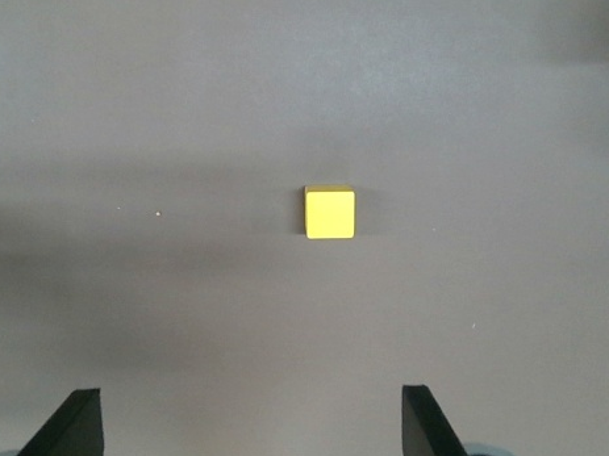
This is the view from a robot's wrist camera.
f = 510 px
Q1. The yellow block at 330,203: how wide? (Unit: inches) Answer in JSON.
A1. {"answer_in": 2.0}

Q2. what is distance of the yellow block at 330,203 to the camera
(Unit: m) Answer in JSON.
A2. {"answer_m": 0.527}

